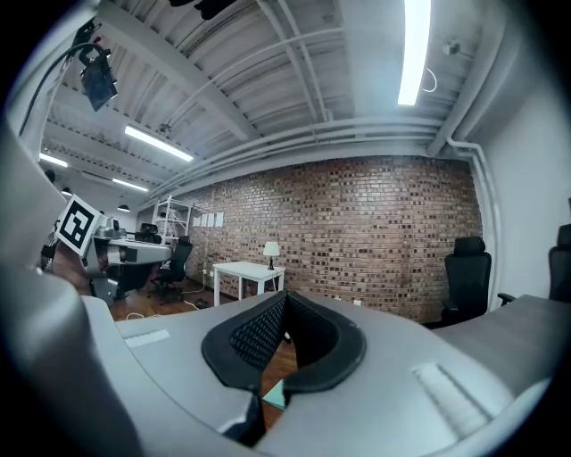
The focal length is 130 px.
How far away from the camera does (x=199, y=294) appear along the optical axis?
7.171 feet

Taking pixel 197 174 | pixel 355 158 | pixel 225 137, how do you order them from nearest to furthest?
pixel 355 158 → pixel 225 137 → pixel 197 174

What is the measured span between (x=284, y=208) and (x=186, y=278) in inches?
121.00

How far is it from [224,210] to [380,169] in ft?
9.260

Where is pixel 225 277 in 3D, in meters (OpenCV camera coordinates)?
(-1.174, 0.961, 2.349)

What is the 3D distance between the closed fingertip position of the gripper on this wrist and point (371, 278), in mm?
1823

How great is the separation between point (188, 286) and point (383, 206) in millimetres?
3863

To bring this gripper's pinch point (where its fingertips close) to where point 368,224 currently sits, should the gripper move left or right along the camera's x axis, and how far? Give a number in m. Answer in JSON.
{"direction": "right", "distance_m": 1.040}

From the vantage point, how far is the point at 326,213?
71.39 inches

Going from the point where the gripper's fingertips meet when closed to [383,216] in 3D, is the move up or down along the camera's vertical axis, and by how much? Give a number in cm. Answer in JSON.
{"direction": "up", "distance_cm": 18.1}

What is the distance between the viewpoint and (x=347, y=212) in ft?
5.607

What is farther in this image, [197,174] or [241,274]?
[197,174]

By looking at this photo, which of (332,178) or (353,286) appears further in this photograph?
(332,178)

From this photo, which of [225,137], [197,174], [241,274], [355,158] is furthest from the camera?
[197,174]

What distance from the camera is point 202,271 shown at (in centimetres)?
264.0

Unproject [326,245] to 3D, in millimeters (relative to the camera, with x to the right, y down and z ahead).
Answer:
(527, 259, 1750)

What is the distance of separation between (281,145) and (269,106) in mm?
641

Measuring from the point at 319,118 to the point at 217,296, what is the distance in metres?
2.897

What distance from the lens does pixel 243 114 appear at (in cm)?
173.7

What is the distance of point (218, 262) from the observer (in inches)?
97.46

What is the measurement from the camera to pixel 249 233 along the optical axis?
226.6 centimetres

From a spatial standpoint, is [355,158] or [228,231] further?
[228,231]

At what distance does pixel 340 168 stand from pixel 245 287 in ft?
7.953

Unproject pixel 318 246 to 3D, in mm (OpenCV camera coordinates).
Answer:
(415, 275, 1792)

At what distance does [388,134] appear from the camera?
4.921 ft

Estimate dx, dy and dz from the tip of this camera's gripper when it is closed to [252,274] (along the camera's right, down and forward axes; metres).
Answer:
(-0.373, 0.479, 1.322)

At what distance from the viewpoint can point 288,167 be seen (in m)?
2.180
